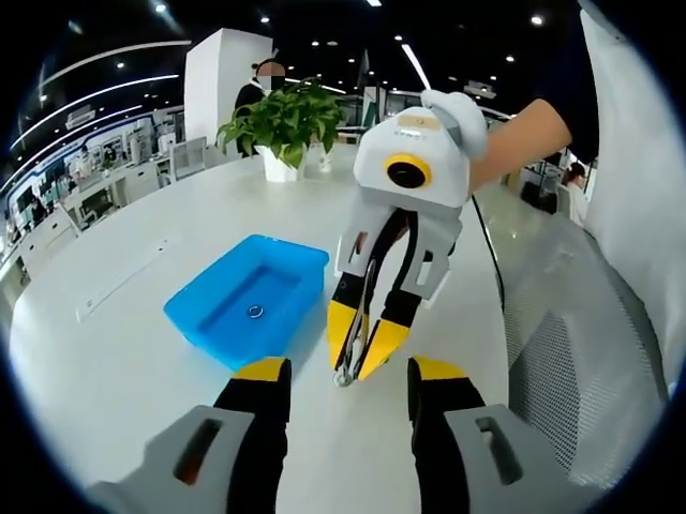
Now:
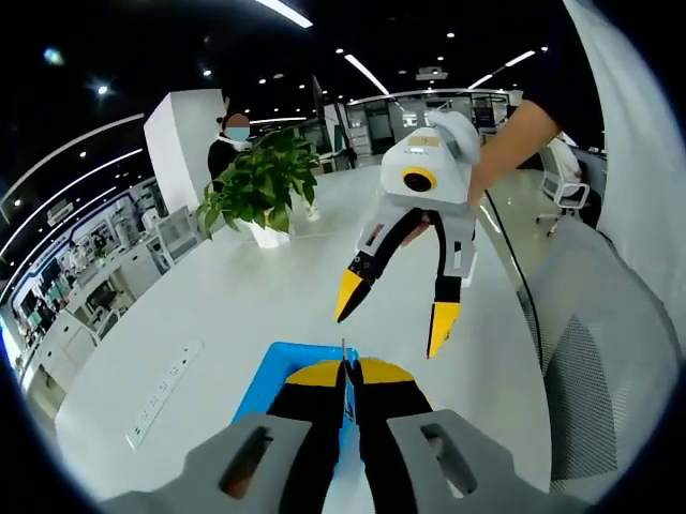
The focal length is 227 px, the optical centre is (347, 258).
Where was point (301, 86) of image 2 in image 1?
[351, 60]
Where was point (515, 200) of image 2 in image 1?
[519, 232]
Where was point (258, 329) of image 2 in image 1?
[241, 236]
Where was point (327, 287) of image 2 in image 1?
[318, 219]
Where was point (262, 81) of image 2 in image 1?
[314, 44]
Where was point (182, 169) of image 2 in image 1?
[212, 103]
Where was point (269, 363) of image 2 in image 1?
[241, 252]
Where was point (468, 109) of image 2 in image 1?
hidden
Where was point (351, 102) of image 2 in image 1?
[393, 90]
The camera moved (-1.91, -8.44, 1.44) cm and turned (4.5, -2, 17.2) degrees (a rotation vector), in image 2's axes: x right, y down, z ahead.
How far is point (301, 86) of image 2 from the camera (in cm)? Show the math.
In image 1: (351, 60)
Lens distortion: too large to triangulate
Depth by eye ≈ 384.0 cm
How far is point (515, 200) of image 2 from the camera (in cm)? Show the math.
In image 1: (519, 232)
Lens distortion: too large to triangulate
Depth by eye ≈ 244.0 cm
